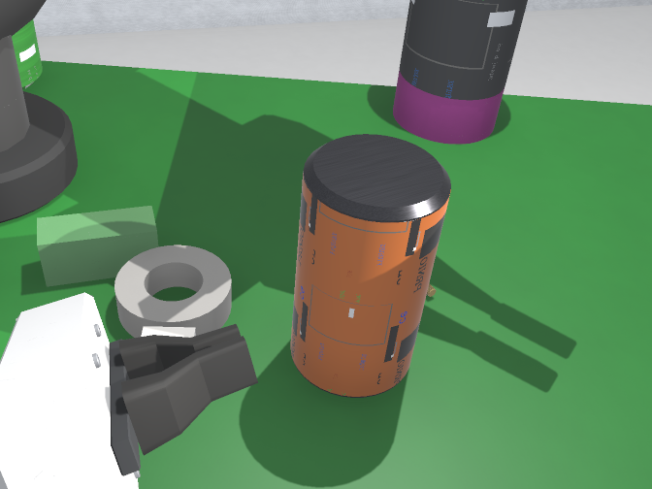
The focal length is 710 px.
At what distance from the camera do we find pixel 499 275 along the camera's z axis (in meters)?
0.45

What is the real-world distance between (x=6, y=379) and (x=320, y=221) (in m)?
0.14

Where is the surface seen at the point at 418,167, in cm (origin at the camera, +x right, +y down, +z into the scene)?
(4.1, -3.4, 31.4)

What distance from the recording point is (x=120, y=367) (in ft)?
0.90

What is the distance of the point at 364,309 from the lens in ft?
1.05

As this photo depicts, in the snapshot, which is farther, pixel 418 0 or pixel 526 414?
pixel 418 0

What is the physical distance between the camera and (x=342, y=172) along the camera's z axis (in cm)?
30.6

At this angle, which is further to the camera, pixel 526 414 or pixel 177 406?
pixel 526 414

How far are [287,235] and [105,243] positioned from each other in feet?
0.39

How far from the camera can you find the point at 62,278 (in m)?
0.41

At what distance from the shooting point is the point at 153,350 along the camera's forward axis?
278mm

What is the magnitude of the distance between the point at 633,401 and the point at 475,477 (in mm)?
108

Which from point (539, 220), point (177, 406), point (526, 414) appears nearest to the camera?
point (177, 406)

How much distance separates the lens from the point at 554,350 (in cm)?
40.2

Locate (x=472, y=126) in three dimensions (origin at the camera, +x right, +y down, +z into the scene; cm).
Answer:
(11.8, -9.5, 56.5)

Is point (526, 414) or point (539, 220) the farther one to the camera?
point (539, 220)

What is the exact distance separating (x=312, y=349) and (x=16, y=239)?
212 millimetres

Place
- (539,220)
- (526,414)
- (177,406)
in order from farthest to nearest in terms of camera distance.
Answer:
(539,220) → (526,414) → (177,406)

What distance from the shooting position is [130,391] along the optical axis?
9.26 inches

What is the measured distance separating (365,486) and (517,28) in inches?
14.40

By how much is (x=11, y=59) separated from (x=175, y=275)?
0.17m

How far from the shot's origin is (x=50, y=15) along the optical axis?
262.7cm

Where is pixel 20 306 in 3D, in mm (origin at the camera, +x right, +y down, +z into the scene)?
(-170, 34, 396)
